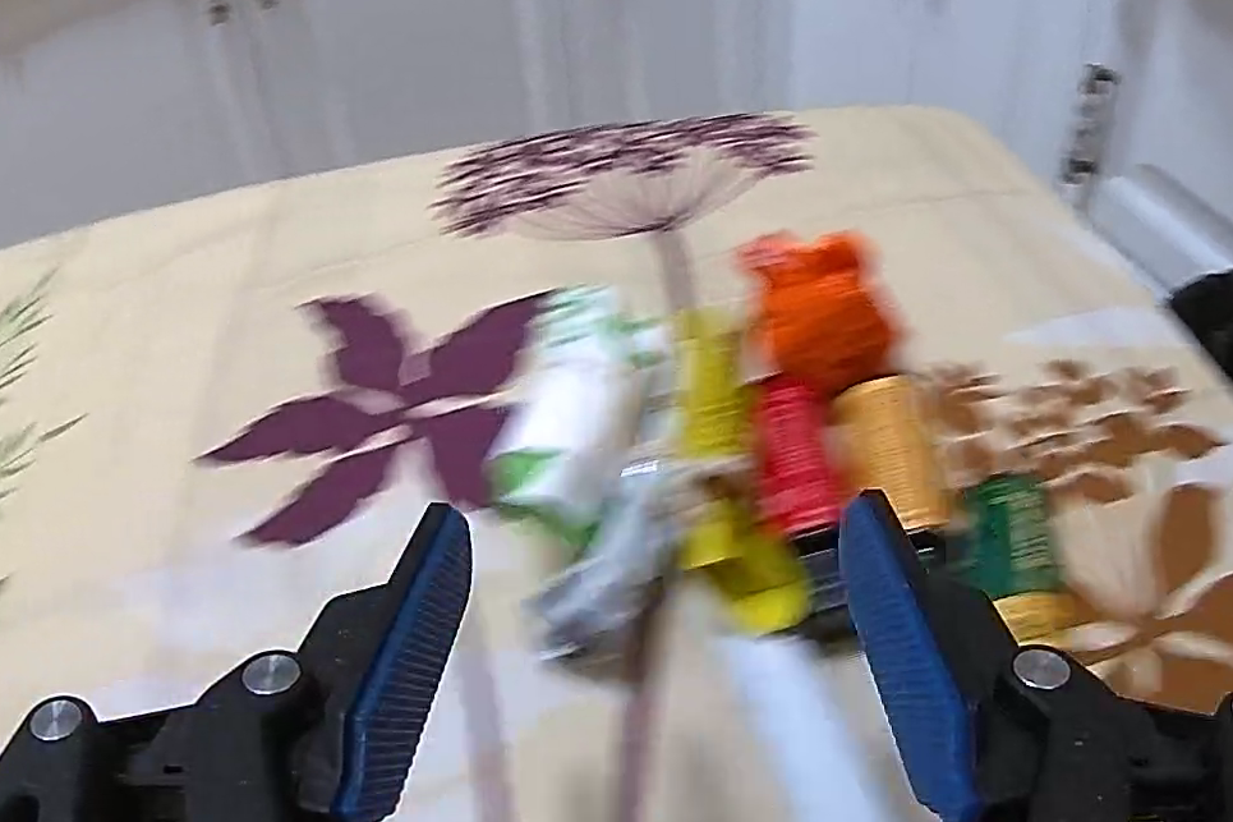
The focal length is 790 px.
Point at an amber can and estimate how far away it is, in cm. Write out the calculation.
Location: (887, 442)
Edge pixels: (845, 471), (935, 446)
Span in pixels = sqrt((935 - 845)**2 + (471 - 446)**2) = 93 px
Actual span ~ 2.4 cm
Depth = focal length * actual span / span in pixels = 790 * 2.4 / 93 = 20.4 cm
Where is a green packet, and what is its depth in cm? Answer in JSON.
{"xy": [1017, 538], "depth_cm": 16.5}
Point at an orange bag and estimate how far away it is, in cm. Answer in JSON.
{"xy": [817, 315], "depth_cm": 21.6}
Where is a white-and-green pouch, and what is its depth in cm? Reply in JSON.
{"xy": [567, 423], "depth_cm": 19.9}
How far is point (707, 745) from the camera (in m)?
0.154
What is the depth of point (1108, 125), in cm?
60.8
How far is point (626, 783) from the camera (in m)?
0.148
